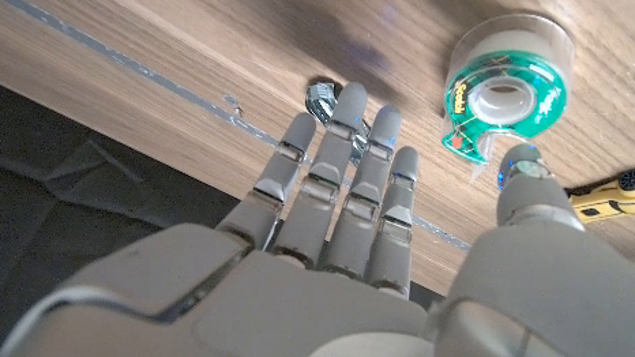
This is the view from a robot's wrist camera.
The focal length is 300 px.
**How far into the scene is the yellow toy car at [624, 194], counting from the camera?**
Measured from the camera, the yellow toy car at [624, 194] is 16.4 cm away.

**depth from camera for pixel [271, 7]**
The range from the camera to pixel [271, 7] is 18.6 cm.

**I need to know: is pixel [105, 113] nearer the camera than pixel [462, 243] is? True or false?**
false

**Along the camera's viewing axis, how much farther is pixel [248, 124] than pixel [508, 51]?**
From the viewpoint, pixel [248, 124] is farther than pixel [508, 51] by approximately 19.3 cm.

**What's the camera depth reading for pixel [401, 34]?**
Measured from the camera, pixel [401, 34] is 16.2 cm away.

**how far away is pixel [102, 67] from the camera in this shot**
The image puts pixel [102, 67] at a depth of 33.5 cm.

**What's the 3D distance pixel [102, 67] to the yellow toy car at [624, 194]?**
A straight line from pixel [102, 67] to the yellow toy car at [624, 194] would be 44.3 cm long.

